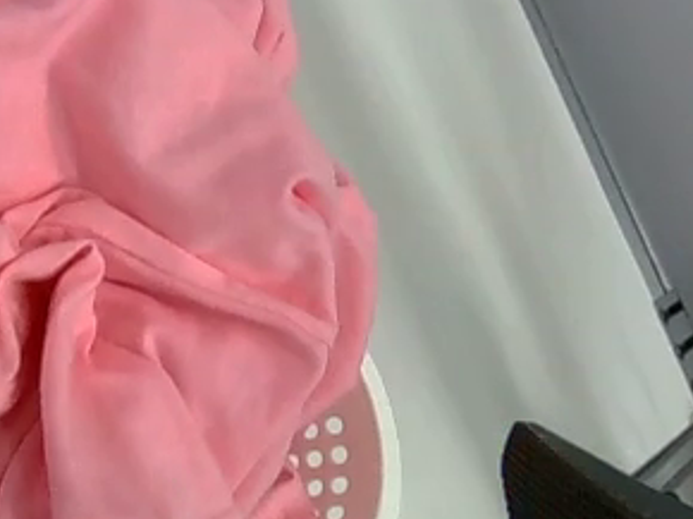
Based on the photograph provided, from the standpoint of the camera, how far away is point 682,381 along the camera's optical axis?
2.342ft

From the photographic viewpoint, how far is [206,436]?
0.818 feet

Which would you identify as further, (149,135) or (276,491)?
(276,491)

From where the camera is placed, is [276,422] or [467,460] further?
[467,460]

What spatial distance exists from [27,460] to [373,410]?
0.163 meters

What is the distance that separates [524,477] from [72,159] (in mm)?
149

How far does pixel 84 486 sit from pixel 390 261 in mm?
338

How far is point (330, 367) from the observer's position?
29.5cm

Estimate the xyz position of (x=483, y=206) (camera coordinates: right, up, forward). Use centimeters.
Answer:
(8.6, 3.2, 61.6)

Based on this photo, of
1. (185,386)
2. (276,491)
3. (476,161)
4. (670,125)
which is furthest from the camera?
(670,125)

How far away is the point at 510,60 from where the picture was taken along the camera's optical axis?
703mm

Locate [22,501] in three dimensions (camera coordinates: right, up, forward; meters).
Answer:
(-0.076, -0.056, 0.208)

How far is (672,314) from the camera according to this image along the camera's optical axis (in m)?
0.776

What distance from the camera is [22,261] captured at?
0.217 m

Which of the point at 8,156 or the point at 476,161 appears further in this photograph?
the point at 476,161

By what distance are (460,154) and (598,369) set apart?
0.171 meters

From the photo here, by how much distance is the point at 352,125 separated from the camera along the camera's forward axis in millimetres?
554

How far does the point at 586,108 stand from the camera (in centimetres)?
79.4

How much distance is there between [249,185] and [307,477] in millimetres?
152

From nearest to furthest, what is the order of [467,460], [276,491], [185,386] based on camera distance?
[185,386]
[276,491]
[467,460]

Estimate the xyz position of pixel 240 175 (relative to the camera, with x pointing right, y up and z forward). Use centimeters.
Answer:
(-2.9, 2.2, 24.8)

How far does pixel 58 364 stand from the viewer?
0.713ft

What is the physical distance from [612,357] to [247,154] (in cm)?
46.9
